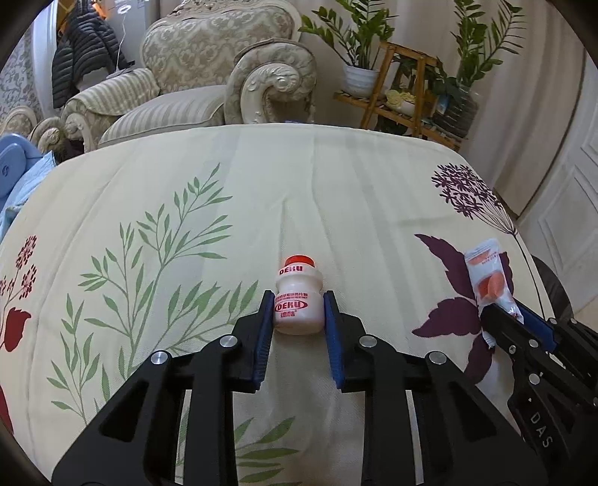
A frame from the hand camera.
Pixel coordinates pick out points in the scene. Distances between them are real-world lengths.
Between pixel (388,89) and pixel (205,144), the distance is 87.5 cm.
Between pixel (272,55) and pixel (193,240), the distance is 74.2 cm.
Between pixel (402,148) and pixel (270,166), the distance is 17.0 cm.
From where the picture was taken, pixel (402,148) is about 25.3 cm away.
Comparing pixel (398,200) and pixel (388,89), the more distant object is pixel (388,89).
Pixel (193,240) sits 15.1 cm from the camera.
